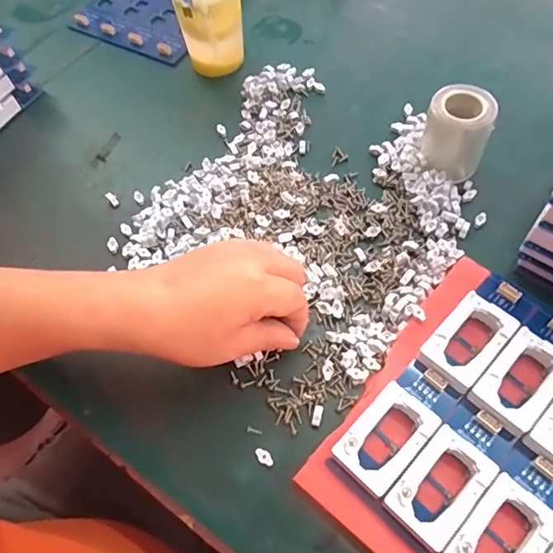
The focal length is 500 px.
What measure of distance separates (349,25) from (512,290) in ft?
1.193

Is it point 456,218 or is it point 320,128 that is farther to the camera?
point 320,128

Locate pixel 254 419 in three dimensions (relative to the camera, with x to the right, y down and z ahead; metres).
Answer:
(-0.015, 0.100, 0.349)

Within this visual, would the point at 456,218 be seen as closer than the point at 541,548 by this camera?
No

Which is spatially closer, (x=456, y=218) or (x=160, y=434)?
(x=160, y=434)

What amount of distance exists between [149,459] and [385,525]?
16.2cm

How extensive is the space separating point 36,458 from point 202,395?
245 millimetres

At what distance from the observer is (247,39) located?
0.552m

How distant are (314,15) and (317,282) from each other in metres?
0.356

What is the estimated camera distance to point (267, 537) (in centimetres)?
31.4

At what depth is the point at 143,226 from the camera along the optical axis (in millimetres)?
433

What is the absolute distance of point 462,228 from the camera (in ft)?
1.339

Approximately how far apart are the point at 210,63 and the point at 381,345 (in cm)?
34.1

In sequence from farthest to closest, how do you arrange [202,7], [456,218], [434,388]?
[202,7] → [456,218] → [434,388]

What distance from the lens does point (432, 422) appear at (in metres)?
0.314

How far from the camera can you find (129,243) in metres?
0.426

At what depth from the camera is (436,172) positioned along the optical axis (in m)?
0.426

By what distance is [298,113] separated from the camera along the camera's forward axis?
48.9cm

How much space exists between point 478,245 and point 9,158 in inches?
18.11

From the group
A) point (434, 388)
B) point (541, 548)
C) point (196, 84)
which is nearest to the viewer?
point (541, 548)

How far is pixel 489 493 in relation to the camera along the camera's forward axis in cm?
29.4

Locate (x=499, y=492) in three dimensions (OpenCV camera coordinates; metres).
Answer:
(0.131, 0.127, 0.293)

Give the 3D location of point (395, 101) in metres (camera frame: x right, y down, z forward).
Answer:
(0.117, -0.171, 0.488)
